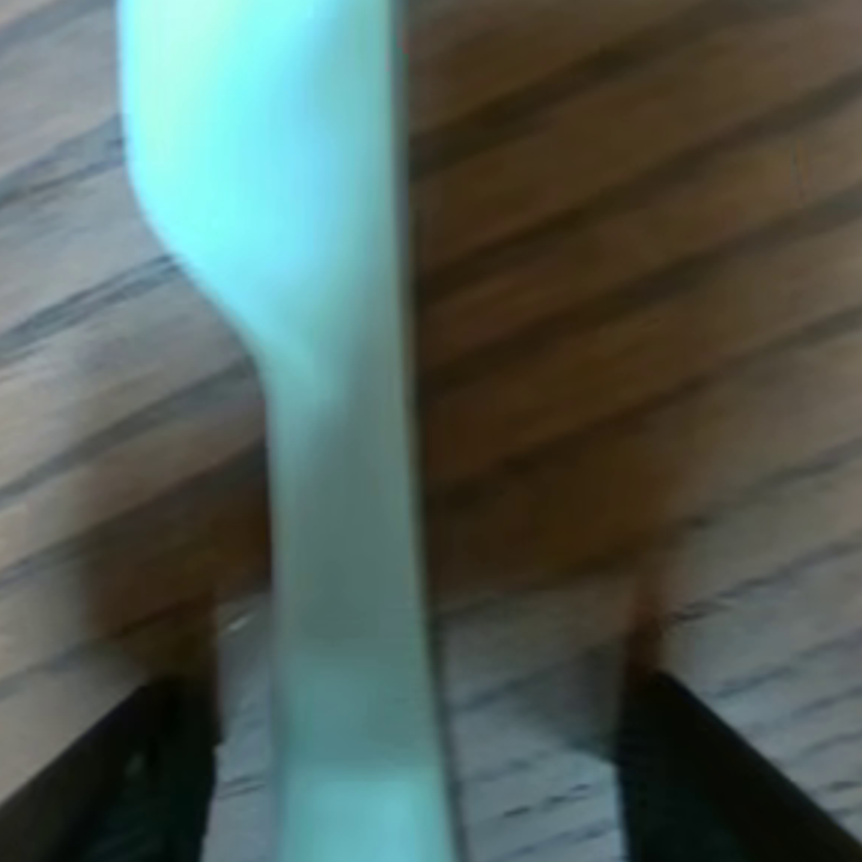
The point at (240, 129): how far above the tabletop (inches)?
Its height is 0.0 in.
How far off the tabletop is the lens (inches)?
The camera is at 3.2 in.
